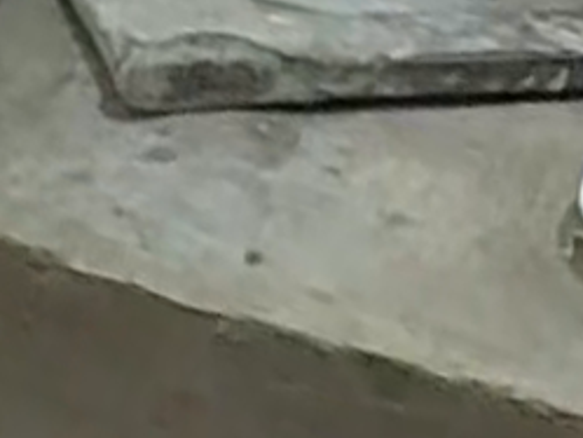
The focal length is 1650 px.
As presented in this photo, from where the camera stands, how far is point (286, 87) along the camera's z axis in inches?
20.00

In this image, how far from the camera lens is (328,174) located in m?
0.49

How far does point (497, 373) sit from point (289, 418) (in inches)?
2.38

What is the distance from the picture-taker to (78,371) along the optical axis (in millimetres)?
474

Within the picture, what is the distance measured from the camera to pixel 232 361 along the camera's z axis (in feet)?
1.48

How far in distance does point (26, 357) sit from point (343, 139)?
0.379ft

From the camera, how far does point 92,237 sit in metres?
0.46

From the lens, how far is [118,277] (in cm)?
45.1

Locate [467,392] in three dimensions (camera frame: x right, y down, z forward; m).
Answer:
(0.045, 0.045, 0.431)

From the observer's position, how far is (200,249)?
1.518 feet

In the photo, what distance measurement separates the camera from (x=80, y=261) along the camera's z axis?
45.4cm

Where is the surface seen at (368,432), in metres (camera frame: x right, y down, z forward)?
(0.021, 0.057, 0.449)

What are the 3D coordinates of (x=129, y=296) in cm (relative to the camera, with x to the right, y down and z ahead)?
(-4.4, 2.1, 45.2)

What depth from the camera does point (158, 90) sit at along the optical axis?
50.1 cm

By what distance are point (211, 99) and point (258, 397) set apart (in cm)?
10.3
